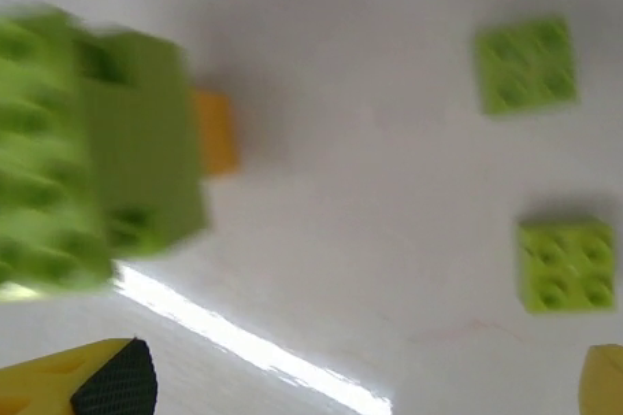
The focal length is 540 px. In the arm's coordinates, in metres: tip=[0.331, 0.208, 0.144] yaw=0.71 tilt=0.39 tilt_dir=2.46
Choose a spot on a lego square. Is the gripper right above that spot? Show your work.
Lego square: pixel (525, 66)
Going straight down, the gripper lands at: (385, 231)
Error right in the image ~ 0.049 m
Error up in the image ~ 0.063 m
Image right, in the arm's axes = (cos(yaw), sin(yaw)) = (cos(0.71), sin(0.71)) = (0.758, 0.652)
Image up, in the arm's axes = (-sin(yaw), cos(yaw)) = (-0.652, 0.758)
Move = error right * image right + error up * image up = 0.049 * (0.758, 0.652) + 0.063 * (-0.652, 0.758) = (-0.004, 0.080) m
New position = tip + move = (0.331, 0.208) + (-0.004, 0.080) = (0.327, 0.288) m
Length of the move = sqrt((-0.004)**2 + 0.080**2) = 0.080 m
Lined up (within 0.02 m)? 0.080 >= 0.02, so no
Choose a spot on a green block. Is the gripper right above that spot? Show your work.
Green block: pixel (60, 154)
Going straight down, the gripper lands at: (385, 231)
Error right in the image ~ -0.068 m
Error up in the image ~ 0.036 m
Image right, in the arm's axes = (cos(yaw), sin(yaw)) = (cos(0.71), sin(0.71)) = (0.758, 0.652)
Image up, in the arm's axes = (-sin(yaw), cos(yaw)) = (-0.652, 0.758)
Move = error right * image right + error up * image up = -0.068 * (0.758, 0.652) + 0.036 * (-0.652, 0.758) = (-0.075, -0.017) m
New position = tip + move = (0.331, 0.208) + (-0.075, -0.017) = (0.256, 0.191) m
Length of the move = sqrt((-0.075)**2 + (-0.017)**2) = 0.077 m
Lined up (within 0.02 m)? 0.077 >= 0.02, so no
